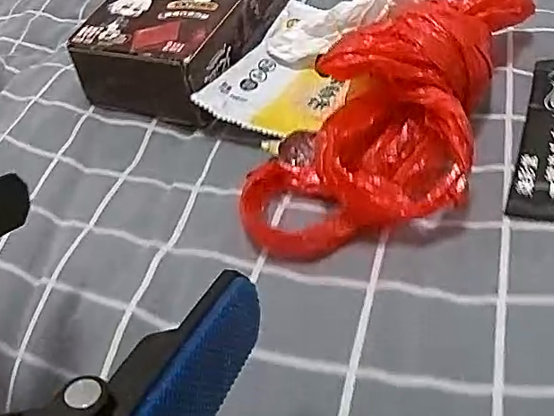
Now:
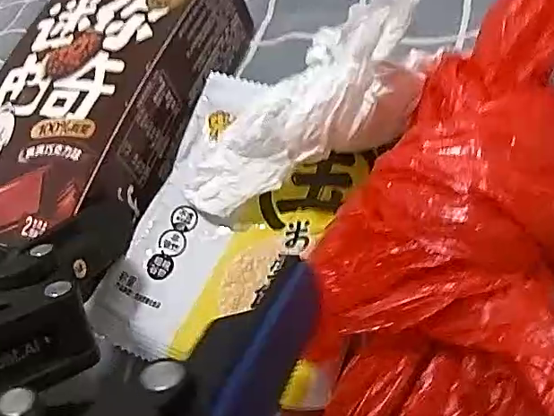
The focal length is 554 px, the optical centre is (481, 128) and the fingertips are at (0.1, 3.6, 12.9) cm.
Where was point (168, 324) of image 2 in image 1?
[251, 109]
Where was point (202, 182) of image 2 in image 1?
[281, 44]
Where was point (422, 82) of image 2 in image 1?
[416, 4]
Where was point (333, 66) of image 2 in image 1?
out of view
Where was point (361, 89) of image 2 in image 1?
[383, 1]
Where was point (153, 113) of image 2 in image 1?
[248, 11]
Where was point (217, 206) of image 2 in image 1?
[289, 56]
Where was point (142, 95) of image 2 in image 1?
out of view
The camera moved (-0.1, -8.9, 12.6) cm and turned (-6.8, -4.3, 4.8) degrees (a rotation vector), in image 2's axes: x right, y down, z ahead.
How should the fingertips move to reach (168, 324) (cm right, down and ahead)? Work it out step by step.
Same point in image 1: (251, 109)
Lens distortion: too large to triangulate
Depth ≈ 13.8 cm
Right of the camera ≈ -9.3 cm
Down from the camera ≈ 5.8 cm
From the fingertips = (right, down, depth) - fingertips = (-9.3, 5.8, 13.8) - (0.1, 3.6, 12.9) = (-9.4, 2.2, 0.9) cm
Between the fingers? no
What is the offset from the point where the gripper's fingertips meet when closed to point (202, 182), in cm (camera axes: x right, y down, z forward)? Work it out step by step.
Same point in image 1: (281, 44)
Lens distortion: large, but it has little effect on this depth
Without the rotation = (281, 44) rotated by (6.8, 4.3, -4.8) degrees = (314, -6)
Shift in y = -6 - 182 = -188 px
Pixels from centre = -6 - 128 = -134 px
Depth = (focal length * move down - pixels from centre * move ahead) / shift = (554 * (-8.9) - (-134) * 12.6) / (-188) = (-4930.6 - (-1688.4)) / (-188) = -3242.2 / (-188) = 17.2 cm
Right of the camera ≈ -9.6 cm
Down from the camera ≈ 1.9 cm
From the fingertips = (right, down, depth) - fingertips = (-9.6, 1.9, 17.2) - (0.1, 3.6, 12.9) = (-9.7, -1.7, 4.3) cm
Between the fingers? no
